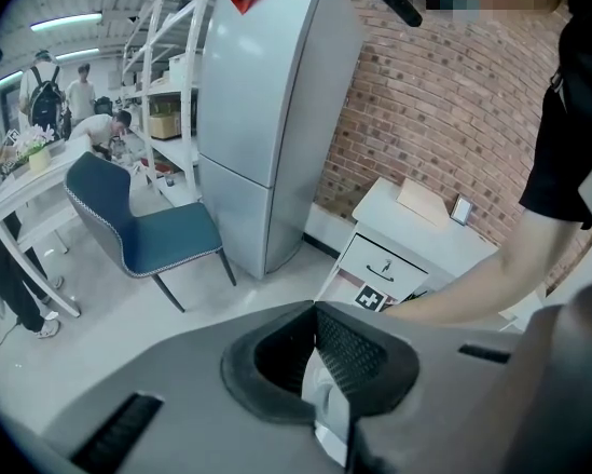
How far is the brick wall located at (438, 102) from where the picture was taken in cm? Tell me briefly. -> Looks like 47.2cm.
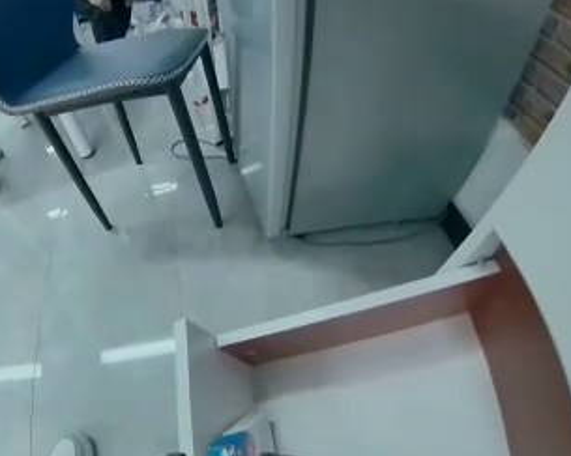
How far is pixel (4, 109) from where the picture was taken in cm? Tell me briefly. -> Looks like 43.1cm.
